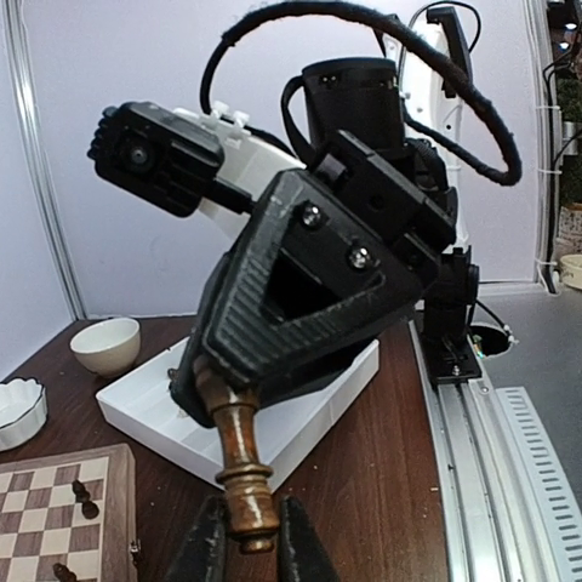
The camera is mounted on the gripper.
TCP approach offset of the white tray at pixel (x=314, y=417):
10.0 in
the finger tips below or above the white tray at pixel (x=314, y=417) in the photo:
below
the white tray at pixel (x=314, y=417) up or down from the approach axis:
down
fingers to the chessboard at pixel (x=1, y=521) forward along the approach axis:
5.3 in
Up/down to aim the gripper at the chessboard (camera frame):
down
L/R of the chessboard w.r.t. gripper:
left
